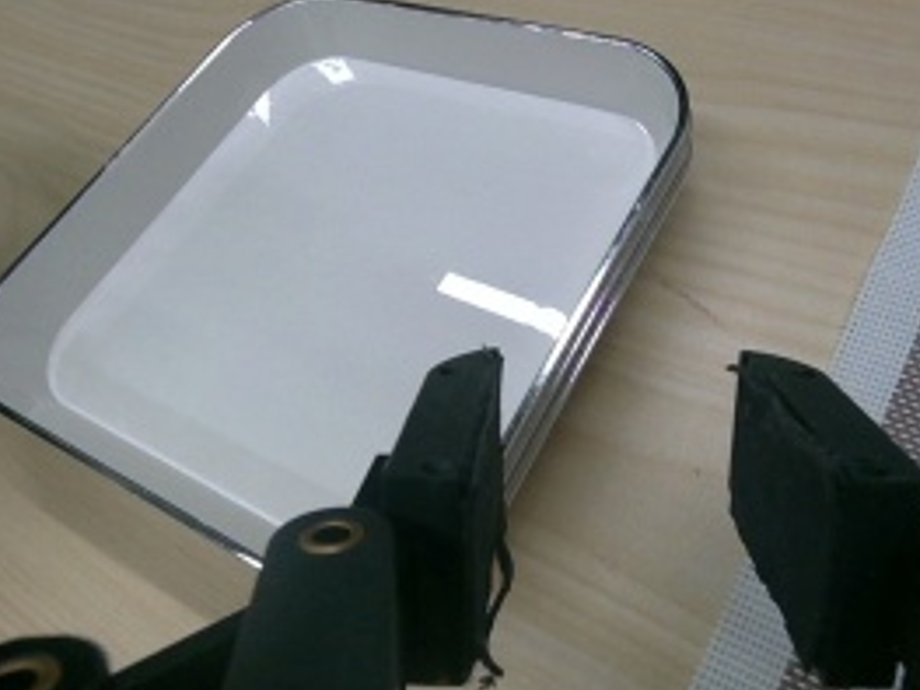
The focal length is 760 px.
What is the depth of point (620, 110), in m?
0.21
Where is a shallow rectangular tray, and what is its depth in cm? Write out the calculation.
Position in the image: (376, 208)
Edge pixels: (183, 513), (467, 15)
Span in pixels = sqrt((467 - 183)^2 + (513 - 15)^2) = 573 px
Real span: about 15.1 cm
Distance = focal length * real span / span in pixels = 760 * 15.1 / 573 = 20.0 cm
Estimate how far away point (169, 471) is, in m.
0.19
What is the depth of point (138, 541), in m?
0.19
